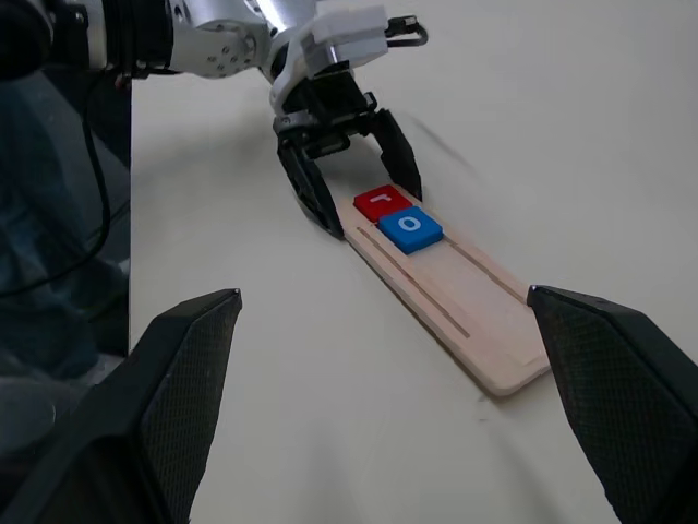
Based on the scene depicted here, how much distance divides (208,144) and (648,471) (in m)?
0.390

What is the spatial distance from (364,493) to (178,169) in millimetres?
295

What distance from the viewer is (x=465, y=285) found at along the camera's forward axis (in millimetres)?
252

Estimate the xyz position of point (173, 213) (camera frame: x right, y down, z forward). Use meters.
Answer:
(-0.128, -0.037, 0.328)

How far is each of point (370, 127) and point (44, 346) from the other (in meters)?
0.892

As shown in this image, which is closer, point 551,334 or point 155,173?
point 551,334

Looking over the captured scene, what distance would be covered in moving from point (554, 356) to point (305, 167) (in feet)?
0.766

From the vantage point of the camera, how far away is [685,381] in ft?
0.202

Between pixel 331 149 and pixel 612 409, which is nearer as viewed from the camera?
pixel 612 409

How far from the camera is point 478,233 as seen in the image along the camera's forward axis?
0.975 feet

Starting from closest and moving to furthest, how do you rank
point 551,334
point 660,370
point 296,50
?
point 660,370, point 551,334, point 296,50

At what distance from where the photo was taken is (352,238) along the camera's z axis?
287mm

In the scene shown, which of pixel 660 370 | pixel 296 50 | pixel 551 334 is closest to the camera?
pixel 660 370

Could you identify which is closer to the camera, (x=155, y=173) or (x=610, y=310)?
(x=610, y=310)

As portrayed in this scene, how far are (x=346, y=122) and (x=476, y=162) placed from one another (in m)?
0.116

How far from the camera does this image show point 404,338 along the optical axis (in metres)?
0.235

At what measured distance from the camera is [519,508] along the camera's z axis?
0.176 metres

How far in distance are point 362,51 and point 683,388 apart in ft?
0.797

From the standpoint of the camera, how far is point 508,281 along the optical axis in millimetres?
248

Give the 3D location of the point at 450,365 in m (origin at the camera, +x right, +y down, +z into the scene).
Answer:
(0.057, 0.053, 0.222)

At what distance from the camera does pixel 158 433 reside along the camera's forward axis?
0.060 meters

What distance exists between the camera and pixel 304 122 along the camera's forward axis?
306 millimetres

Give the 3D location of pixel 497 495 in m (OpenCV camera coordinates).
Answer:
(0.066, 0.099, 0.181)
